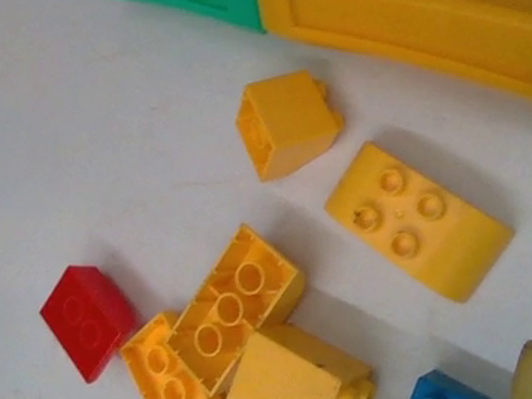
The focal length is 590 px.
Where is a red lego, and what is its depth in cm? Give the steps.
Position in the image: (87, 313)
Edges: (58, 339), (123, 295)
Size in the image = sqrt((123 - 58)^2 + (339 - 295)^2) = 78 px
True size: about 3.8 cm
Distance = focal length * true size / size in the image = 590 * 3.8 / 78 = 28.7 cm
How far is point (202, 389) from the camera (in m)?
0.250
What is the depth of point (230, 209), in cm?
27.0
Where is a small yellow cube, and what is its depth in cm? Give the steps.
Position in the image: (286, 123)
Edges: (270, 80), (306, 162)
Size in the image = sqrt((306 - 270)^2 + (162 - 80)^2) = 90 px
True size: about 3.7 cm
Distance = focal length * true size / size in the image = 590 * 3.7 / 90 = 24.3 cm
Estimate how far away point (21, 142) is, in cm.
36.3
